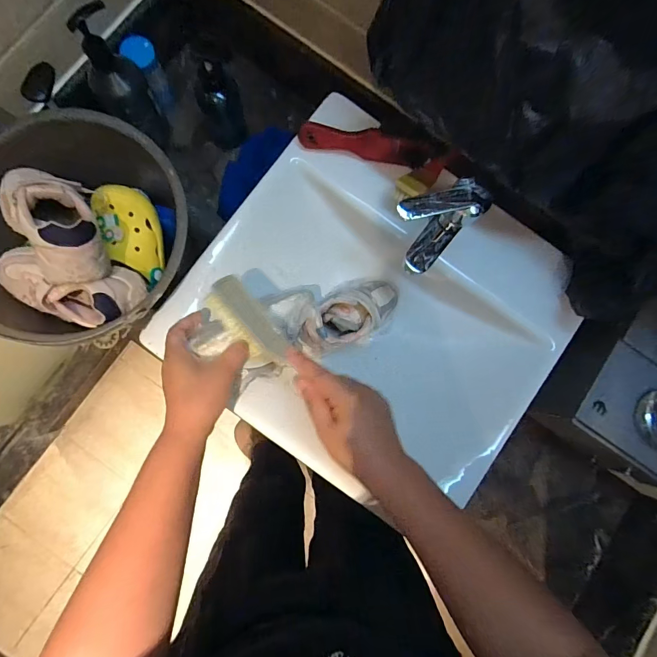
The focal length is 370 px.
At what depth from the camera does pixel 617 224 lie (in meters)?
0.402

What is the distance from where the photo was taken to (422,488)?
35.2cm

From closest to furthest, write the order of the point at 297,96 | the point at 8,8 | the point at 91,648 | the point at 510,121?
the point at 91,648
the point at 510,121
the point at 8,8
the point at 297,96

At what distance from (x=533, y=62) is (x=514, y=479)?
0.551 meters

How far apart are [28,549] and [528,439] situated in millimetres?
1421

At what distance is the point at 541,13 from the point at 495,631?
0.477 metres

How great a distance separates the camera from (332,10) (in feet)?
1.641

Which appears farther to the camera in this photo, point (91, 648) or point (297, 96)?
point (297, 96)

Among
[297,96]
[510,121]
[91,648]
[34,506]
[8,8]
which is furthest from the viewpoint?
[34,506]

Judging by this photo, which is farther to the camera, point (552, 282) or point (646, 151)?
point (552, 282)

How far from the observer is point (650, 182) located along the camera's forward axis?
36.2 centimetres

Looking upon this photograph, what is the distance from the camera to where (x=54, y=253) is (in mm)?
387

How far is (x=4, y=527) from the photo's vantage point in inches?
43.06

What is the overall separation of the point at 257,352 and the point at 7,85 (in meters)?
0.449

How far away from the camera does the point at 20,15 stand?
1.376 feet

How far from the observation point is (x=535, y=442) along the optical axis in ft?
1.932

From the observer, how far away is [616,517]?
1.928 ft

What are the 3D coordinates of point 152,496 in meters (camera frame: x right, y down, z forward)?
(-0.152, 0.145, 0.319)

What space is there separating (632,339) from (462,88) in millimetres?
376

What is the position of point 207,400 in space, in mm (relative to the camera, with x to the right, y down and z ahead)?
(-118, 71, 363)

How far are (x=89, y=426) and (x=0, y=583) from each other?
19.70 inches

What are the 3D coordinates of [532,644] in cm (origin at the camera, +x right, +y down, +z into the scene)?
(15.1, 23.5, 27.6)

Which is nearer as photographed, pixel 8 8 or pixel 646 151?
pixel 646 151
